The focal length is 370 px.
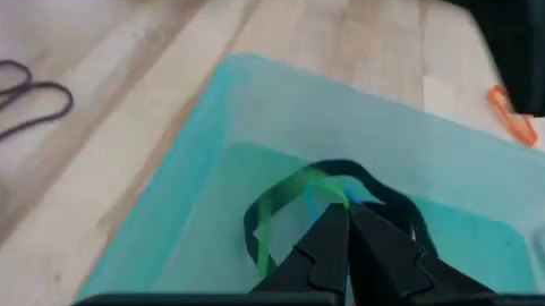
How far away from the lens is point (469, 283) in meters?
0.058

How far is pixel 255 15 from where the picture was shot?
15.02 inches

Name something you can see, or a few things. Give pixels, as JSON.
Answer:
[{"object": "green rubber band", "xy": [265, 237]}]

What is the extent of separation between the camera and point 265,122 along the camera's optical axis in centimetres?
25.4

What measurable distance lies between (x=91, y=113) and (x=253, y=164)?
11.4 cm

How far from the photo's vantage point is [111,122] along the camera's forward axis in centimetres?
25.9

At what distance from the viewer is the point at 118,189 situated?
22.7 cm

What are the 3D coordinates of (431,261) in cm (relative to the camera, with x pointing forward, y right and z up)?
(6.7, 3.0, -2.1)

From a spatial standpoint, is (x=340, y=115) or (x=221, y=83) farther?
(x=340, y=115)

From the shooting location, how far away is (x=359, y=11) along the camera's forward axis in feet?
1.423

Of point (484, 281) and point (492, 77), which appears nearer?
point (484, 281)

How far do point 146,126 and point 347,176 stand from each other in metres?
0.141

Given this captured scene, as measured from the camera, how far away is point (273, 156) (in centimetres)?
26.5

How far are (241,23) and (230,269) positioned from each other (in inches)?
9.84

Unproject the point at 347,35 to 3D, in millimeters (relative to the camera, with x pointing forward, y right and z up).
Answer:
(392, 81, 126)

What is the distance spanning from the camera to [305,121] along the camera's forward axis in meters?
0.246

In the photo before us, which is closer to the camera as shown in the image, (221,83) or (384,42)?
(221,83)

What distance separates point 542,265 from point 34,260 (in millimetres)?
314
